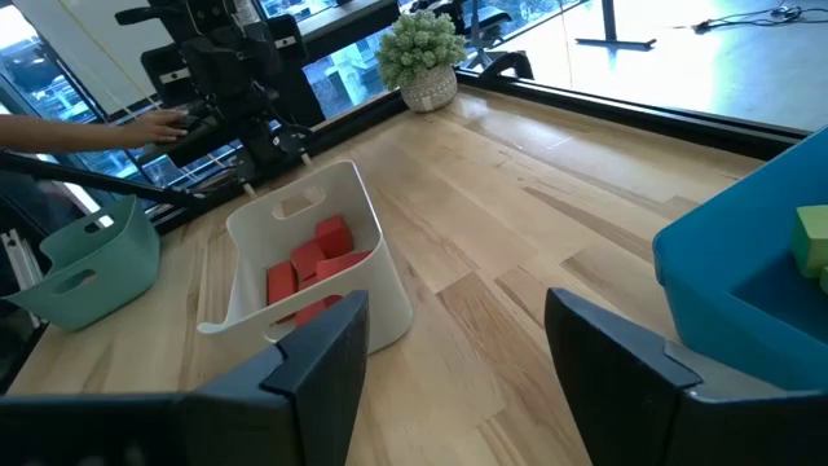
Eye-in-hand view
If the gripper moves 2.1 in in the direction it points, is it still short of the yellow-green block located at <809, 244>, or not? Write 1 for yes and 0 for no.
1

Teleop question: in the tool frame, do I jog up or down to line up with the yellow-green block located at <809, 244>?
down

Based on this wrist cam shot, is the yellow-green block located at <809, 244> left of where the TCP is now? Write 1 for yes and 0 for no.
0

